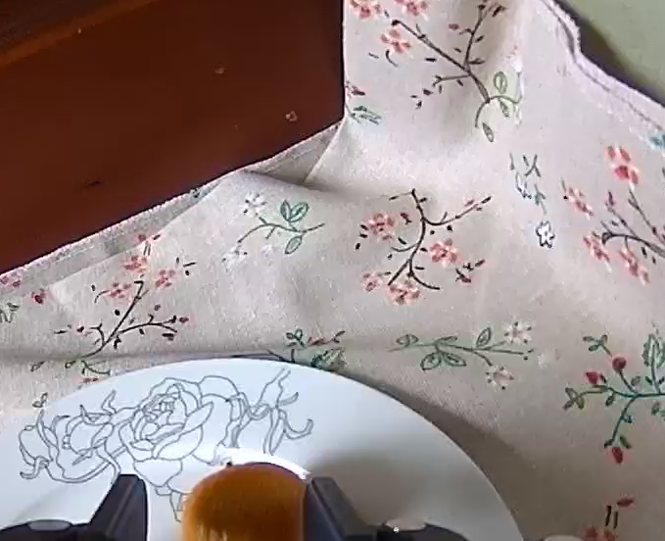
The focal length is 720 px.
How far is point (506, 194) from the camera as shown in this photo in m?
0.26

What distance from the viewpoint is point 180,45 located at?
266 millimetres

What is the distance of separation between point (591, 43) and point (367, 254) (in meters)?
0.11

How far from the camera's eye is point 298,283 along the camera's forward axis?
26.5 centimetres

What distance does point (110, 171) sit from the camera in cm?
29.0

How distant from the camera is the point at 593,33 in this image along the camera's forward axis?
190 millimetres

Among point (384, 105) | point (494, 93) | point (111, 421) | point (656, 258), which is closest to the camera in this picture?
point (656, 258)

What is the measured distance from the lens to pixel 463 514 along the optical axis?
0.18 meters

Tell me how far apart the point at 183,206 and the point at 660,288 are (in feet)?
0.64

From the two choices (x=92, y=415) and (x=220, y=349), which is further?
(x=220, y=349)

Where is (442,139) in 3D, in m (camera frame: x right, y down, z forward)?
(0.042, -0.049, 0.271)

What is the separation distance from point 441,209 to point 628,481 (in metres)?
0.13

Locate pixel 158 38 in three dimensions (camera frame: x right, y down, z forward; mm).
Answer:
(-64, -89, 261)

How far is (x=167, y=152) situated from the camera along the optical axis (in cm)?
29.3

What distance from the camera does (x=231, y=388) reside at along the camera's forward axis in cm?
22.5

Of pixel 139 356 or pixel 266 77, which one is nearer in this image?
pixel 139 356

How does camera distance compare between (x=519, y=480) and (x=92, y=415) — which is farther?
(x=92, y=415)

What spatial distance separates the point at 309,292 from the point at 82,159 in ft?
0.36

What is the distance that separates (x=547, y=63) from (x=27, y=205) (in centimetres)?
21.1

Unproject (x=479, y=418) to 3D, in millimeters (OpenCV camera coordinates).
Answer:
(43, 42, 205)

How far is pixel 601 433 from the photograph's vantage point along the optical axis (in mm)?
193

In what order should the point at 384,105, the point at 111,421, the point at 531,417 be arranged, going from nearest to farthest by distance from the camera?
the point at 531,417 < the point at 111,421 < the point at 384,105

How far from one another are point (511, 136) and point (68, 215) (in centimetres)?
18.3
